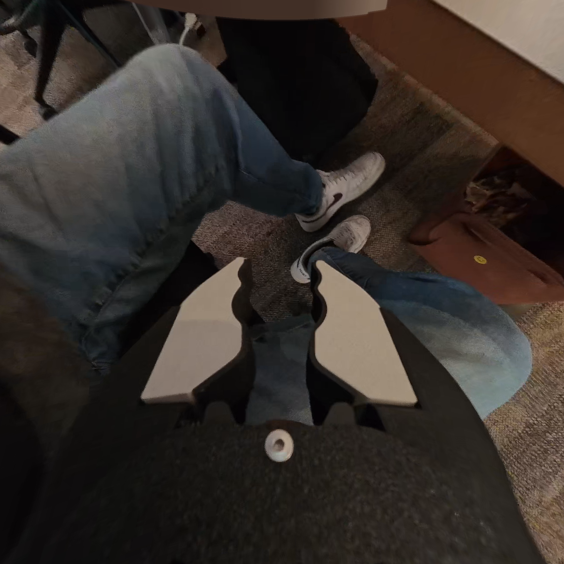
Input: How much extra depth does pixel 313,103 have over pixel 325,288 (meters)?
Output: Pixel 313,103 sits 0.556 metres further back.
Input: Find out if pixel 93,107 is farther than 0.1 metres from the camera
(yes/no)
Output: yes
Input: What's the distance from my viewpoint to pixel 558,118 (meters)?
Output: 0.101 metres or so.
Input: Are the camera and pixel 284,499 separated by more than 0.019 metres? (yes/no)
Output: yes
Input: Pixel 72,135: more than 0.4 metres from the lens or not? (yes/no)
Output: no
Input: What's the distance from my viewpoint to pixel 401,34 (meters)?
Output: Depth: 0.125 metres.
